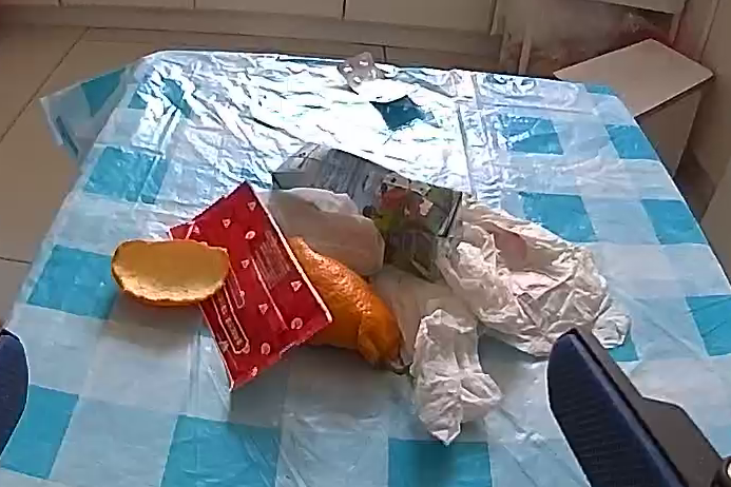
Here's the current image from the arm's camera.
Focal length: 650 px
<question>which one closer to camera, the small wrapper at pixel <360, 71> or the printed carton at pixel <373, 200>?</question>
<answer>printed carton</answer>
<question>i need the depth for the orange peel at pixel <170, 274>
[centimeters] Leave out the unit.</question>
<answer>39.2</answer>
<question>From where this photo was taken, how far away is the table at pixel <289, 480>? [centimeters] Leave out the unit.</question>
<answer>29.6</answer>
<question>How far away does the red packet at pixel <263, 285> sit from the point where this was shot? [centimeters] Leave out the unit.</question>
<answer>37.4</answer>
